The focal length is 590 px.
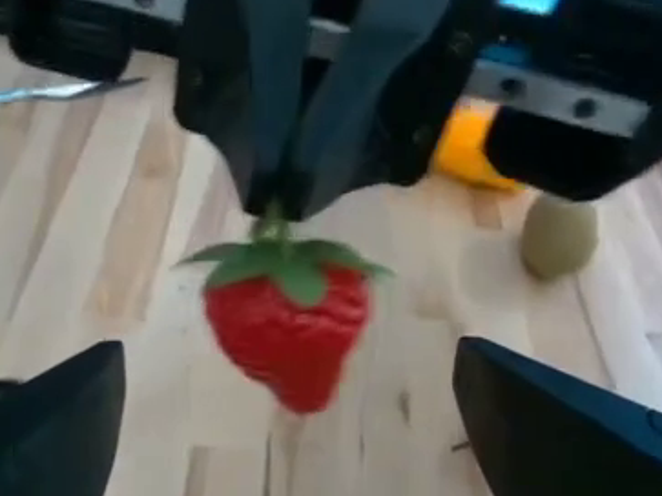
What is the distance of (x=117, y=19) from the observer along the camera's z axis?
168 millimetres

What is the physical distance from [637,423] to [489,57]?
0.354 ft

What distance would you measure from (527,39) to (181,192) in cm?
35.0

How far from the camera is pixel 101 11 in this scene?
0.550 feet

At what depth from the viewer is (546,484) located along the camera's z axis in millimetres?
85

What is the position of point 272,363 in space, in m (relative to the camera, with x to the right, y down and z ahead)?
(-0.011, 0.022, 0.113)

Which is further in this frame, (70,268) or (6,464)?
(70,268)

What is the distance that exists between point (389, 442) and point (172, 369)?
0.140 metres

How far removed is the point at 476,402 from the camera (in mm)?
102

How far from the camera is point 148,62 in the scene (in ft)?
1.919

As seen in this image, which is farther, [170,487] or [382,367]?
[382,367]

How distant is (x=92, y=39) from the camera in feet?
0.568

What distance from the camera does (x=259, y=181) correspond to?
3.83 inches

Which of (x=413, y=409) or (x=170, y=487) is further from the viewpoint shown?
(x=413, y=409)

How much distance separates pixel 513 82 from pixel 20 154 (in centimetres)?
43.2

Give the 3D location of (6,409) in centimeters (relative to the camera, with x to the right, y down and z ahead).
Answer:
(-4.2, 2.1, 7.2)

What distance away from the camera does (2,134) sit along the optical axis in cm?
47.9
